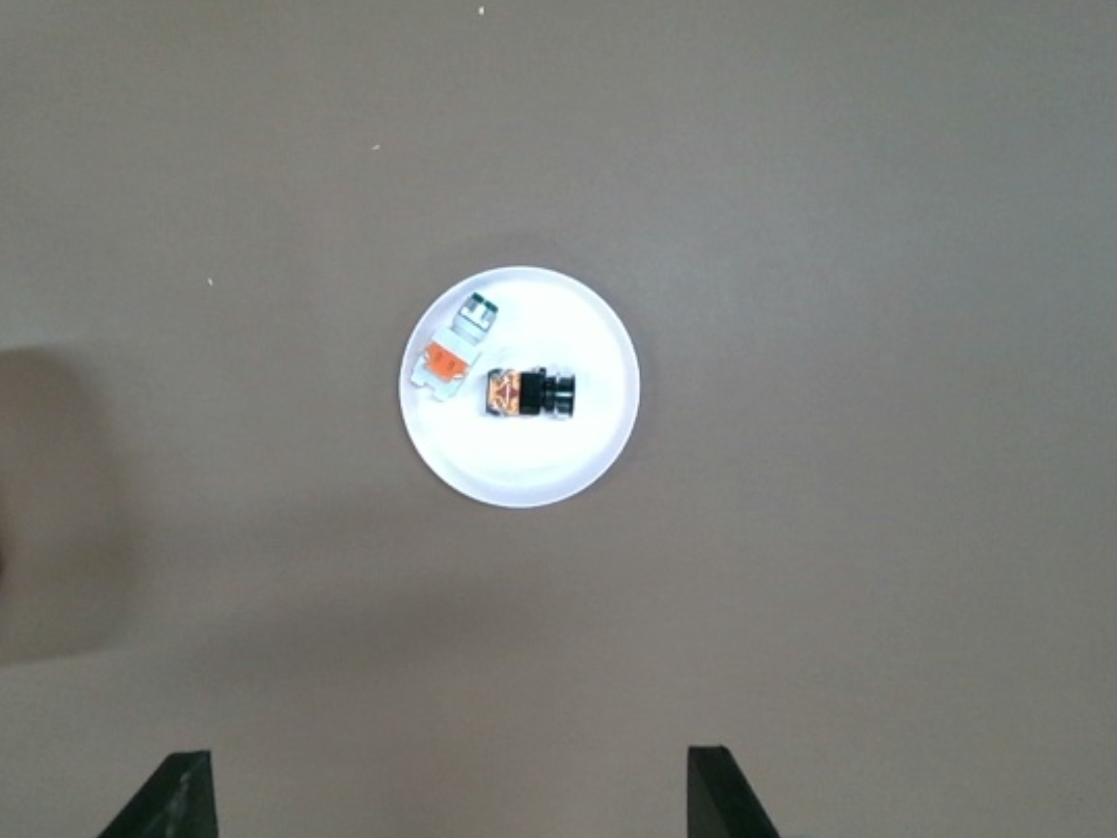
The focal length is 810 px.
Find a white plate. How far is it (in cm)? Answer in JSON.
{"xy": [501, 459], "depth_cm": 63.8}
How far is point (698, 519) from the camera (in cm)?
64.1
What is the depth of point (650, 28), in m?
0.600
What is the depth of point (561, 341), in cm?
62.3
